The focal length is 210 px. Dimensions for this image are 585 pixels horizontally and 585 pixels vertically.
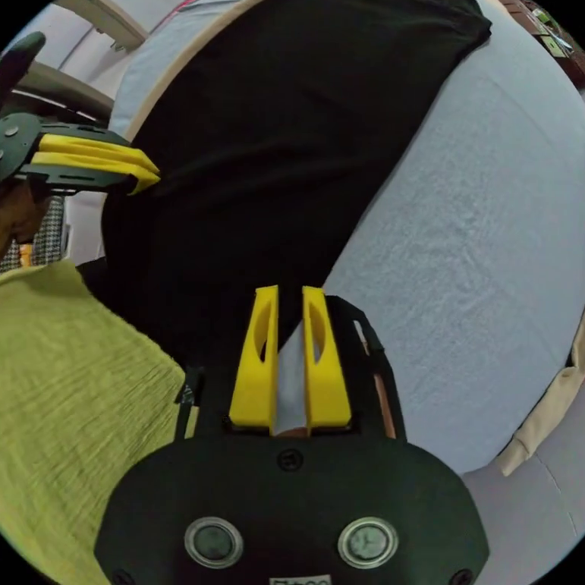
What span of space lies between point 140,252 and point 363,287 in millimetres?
388

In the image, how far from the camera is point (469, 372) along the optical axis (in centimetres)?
32.8

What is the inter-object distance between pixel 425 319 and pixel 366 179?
0.803 ft

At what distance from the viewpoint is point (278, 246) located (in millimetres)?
305

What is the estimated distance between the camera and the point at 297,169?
280 mm

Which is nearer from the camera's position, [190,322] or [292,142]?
[292,142]

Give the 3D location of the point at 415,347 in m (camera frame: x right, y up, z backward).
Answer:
(0.215, -0.093, -0.330)

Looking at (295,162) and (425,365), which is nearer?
(295,162)

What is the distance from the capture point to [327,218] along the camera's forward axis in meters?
0.296

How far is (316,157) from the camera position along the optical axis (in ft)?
0.900

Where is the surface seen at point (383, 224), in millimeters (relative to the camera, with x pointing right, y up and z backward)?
(139, 105, -302)

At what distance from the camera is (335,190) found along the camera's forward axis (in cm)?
28.6

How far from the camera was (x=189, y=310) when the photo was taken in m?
0.339

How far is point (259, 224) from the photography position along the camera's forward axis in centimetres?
30.1

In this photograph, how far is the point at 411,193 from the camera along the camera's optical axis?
0.289 meters

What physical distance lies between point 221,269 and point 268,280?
0.245ft

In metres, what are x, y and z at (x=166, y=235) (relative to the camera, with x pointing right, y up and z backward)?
(-0.209, 0.096, -0.315)

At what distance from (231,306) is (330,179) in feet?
0.794

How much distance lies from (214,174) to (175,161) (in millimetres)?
81

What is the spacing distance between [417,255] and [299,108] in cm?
29.4
